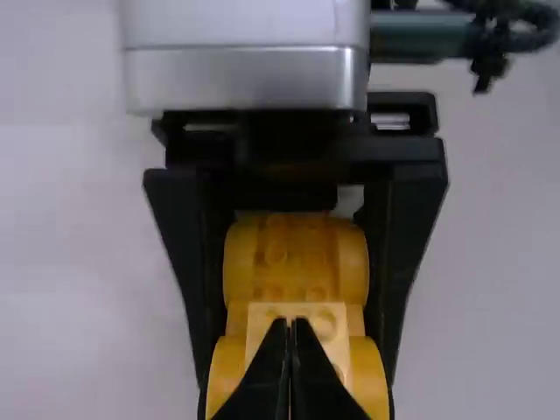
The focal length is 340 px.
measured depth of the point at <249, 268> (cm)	10.6
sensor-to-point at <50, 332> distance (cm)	13.6
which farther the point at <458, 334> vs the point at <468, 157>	point at <468, 157>
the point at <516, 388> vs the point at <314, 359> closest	point at <314, 359>
